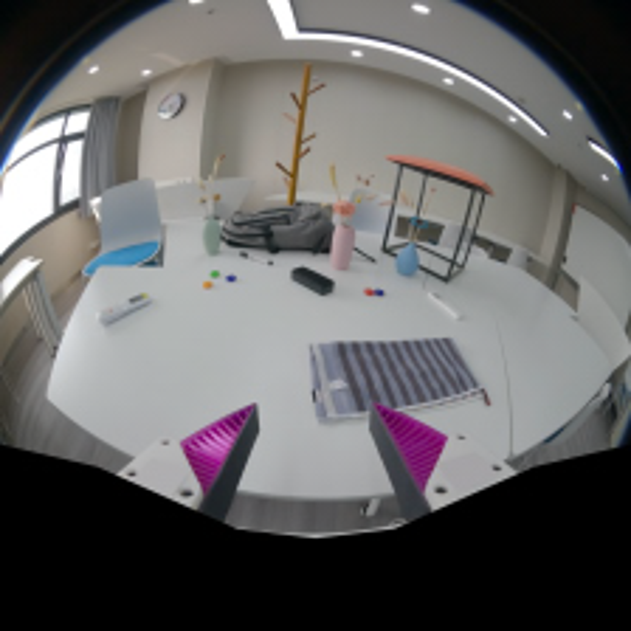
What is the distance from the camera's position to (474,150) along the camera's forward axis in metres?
2.099

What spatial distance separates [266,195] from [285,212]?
206.3 centimetres

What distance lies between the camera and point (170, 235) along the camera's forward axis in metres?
1.050

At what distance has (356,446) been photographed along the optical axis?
12.48 inches

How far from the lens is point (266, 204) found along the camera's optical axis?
2.709 meters

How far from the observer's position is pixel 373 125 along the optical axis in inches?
83.26

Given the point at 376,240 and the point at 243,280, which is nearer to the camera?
the point at 243,280

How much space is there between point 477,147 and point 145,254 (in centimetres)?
364.8

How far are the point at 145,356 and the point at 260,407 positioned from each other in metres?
0.264

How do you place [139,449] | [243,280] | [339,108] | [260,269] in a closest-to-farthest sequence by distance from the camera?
[139,449] → [243,280] → [260,269] → [339,108]

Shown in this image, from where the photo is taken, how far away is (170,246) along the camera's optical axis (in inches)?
35.84

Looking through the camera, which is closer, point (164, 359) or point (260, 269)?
point (164, 359)

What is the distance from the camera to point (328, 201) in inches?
91.47

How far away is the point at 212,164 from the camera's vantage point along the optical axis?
2373 millimetres

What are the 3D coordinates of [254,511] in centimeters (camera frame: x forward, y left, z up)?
(76.0, 25.8, -83.0)

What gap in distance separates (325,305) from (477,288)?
74.5 cm

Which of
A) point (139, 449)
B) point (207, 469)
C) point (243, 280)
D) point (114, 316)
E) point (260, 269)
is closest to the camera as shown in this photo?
point (207, 469)

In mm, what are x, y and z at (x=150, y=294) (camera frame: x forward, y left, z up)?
(585, 470, 58)

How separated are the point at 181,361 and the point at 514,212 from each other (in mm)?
4212

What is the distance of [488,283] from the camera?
1017 millimetres

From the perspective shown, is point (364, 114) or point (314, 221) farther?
point (364, 114)

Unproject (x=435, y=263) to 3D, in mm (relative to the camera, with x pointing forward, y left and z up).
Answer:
(1080, -578, 249)

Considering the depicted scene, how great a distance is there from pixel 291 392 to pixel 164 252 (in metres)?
0.844
